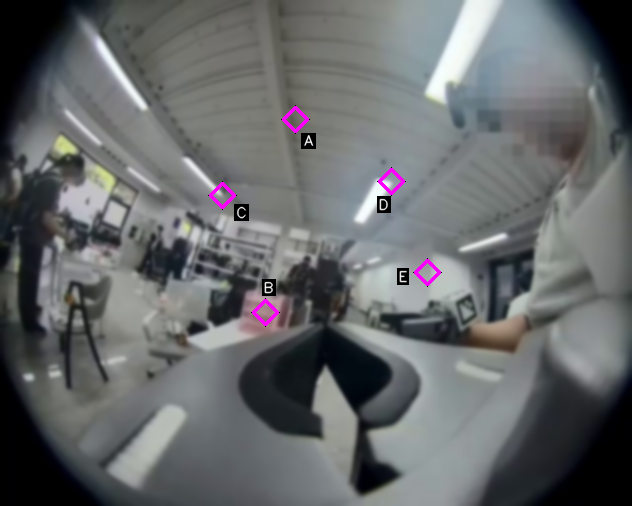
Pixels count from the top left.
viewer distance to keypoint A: 1.4 meters.
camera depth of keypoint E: 3.1 meters.
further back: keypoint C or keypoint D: Keypoint C.
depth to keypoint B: 1.0 meters.
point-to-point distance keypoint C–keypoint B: 2.9 meters.
